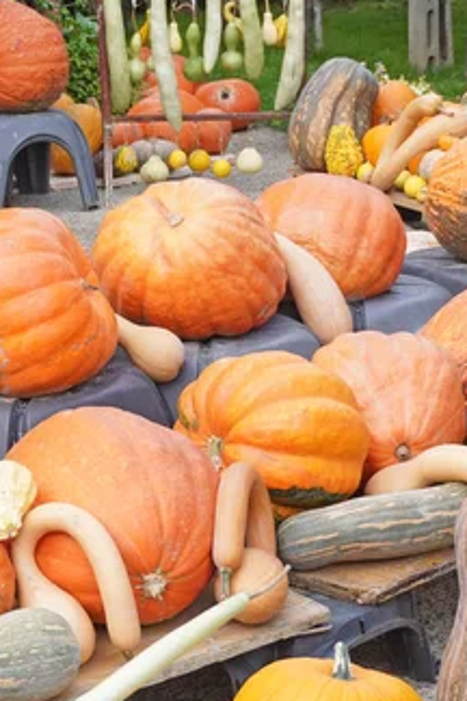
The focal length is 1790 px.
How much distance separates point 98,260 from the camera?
16.4 ft

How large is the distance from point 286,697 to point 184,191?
7.13 feet

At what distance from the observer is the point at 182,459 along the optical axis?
3836mm

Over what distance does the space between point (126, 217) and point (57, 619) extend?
174cm

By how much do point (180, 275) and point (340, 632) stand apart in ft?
4.29

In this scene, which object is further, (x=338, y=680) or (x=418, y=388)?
(x=418, y=388)

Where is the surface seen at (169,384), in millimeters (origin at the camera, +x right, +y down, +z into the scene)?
(-174, 91, 4877)

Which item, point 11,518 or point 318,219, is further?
point 318,219

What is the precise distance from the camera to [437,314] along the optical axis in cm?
500

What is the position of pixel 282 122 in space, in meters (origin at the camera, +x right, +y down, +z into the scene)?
(0.32, -1.48, 11.67)

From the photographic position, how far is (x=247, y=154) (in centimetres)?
985

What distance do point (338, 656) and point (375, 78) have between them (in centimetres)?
565

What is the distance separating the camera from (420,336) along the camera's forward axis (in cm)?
474

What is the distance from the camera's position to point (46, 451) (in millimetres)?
3859

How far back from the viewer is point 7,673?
3.35 metres

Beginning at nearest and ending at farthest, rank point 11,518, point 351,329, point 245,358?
point 11,518
point 245,358
point 351,329

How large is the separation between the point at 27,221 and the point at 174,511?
1.14 m

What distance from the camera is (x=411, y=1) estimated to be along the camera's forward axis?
12.7 m

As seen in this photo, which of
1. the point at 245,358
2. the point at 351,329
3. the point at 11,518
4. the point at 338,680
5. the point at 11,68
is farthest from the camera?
the point at 11,68

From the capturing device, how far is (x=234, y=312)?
16.1ft

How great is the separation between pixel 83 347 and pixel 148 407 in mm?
285

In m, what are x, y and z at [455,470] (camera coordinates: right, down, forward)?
(0.51, 0.28, 4.13)
